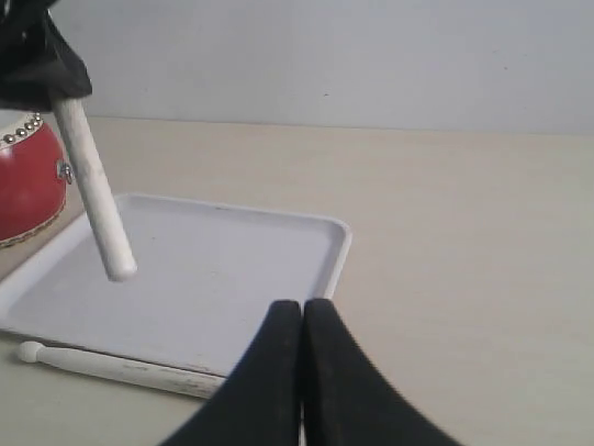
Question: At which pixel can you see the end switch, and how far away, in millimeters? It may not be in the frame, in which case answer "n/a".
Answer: n/a

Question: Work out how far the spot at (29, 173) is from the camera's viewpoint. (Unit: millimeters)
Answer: 468

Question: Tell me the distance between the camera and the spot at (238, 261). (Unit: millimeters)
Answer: 457

